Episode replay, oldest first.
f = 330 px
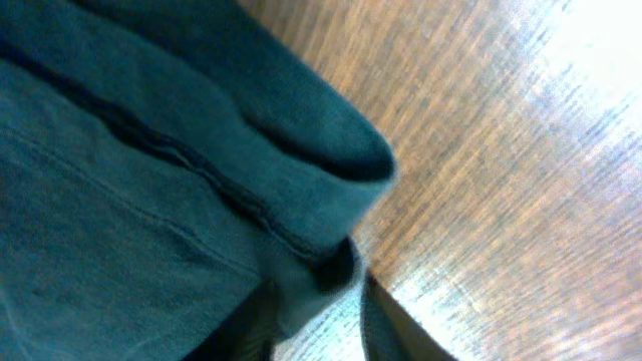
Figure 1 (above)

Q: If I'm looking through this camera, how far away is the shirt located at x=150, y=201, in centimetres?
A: 8.8 cm
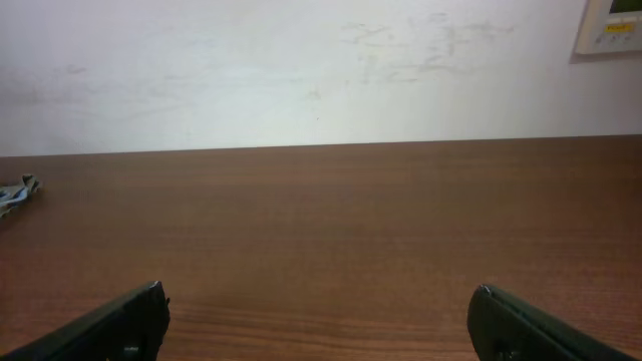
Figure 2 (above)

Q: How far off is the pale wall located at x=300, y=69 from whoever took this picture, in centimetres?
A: 57.6 cm
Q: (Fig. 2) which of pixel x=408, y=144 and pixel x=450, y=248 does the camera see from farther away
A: pixel x=408, y=144
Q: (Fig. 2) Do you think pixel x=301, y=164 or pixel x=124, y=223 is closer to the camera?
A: pixel x=124, y=223
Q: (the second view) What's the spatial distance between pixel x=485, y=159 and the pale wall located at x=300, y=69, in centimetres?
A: 34.7 cm
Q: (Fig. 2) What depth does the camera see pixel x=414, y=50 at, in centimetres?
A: 54.2 cm
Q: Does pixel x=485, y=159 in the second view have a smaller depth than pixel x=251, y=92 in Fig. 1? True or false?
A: false
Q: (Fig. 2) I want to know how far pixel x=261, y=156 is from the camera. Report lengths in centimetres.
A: 61.5 cm
